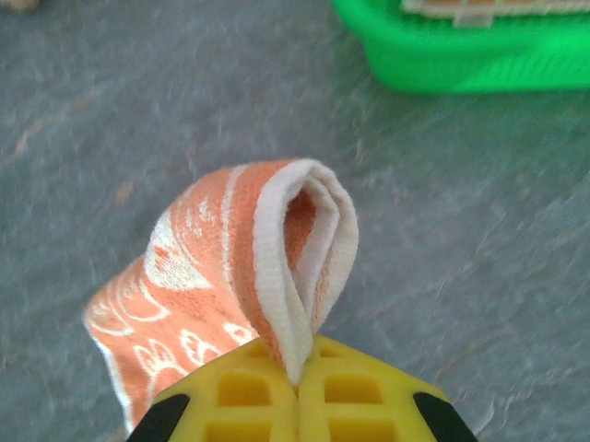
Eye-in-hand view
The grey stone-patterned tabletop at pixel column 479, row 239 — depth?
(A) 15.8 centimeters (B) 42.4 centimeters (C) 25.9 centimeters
(C)
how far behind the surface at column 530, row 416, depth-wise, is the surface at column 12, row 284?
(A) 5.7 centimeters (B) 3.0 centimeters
(A)
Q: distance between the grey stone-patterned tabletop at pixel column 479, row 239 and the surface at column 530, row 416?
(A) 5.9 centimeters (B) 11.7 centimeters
(B)
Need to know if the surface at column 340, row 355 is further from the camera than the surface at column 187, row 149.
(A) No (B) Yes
(A)
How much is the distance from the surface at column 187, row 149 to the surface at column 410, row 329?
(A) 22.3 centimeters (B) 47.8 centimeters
(A)
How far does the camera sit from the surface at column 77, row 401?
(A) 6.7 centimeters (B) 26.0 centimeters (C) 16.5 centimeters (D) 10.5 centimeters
(B)
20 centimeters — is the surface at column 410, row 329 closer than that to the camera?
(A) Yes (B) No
(B)
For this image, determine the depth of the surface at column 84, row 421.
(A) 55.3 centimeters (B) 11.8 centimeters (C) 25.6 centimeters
(C)
